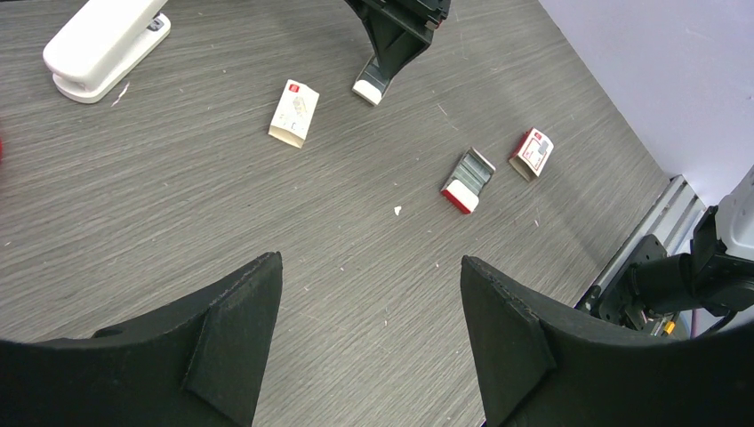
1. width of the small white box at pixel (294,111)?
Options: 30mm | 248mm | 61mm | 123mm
30mm
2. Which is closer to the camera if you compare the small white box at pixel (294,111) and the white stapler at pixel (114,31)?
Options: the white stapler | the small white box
the white stapler
